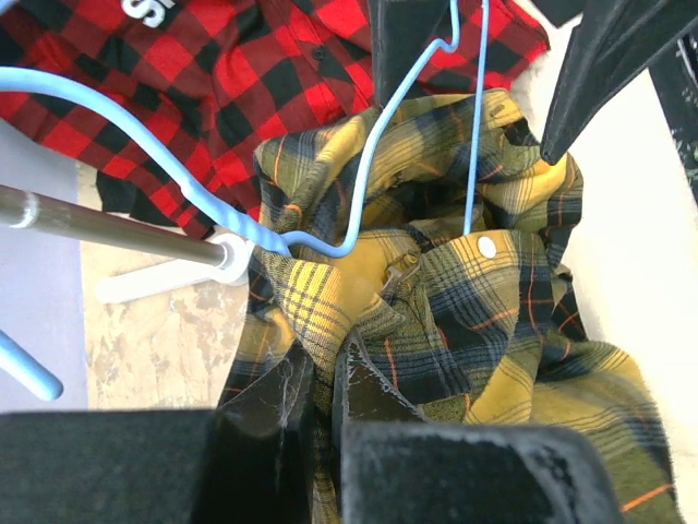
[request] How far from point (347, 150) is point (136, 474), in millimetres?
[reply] ~160 millimetres
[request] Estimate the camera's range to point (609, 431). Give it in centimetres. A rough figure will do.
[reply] About 24 centimetres.
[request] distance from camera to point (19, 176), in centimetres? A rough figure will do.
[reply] Its depth is about 52 centimetres.
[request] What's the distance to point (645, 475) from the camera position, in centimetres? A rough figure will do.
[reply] That's 22 centimetres.
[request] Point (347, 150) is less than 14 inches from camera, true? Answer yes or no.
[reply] yes
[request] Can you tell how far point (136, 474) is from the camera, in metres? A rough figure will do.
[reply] I'd estimate 0.03 metres.
